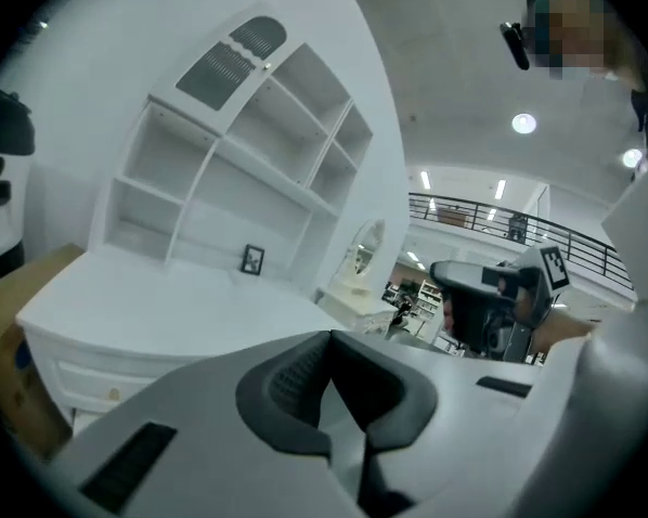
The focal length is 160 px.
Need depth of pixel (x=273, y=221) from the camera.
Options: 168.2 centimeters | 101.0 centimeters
101.0 centimeters
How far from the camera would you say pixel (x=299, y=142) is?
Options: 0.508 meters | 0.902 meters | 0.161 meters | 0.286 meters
0.902 meters
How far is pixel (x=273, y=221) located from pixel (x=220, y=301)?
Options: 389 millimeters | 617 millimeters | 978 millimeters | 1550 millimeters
617 millimeters
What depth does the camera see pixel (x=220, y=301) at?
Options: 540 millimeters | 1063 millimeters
540 millimeters
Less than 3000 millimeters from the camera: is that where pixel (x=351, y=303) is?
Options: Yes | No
Yes
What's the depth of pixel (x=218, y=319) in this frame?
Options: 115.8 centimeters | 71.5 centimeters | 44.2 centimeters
44.2 centimeters
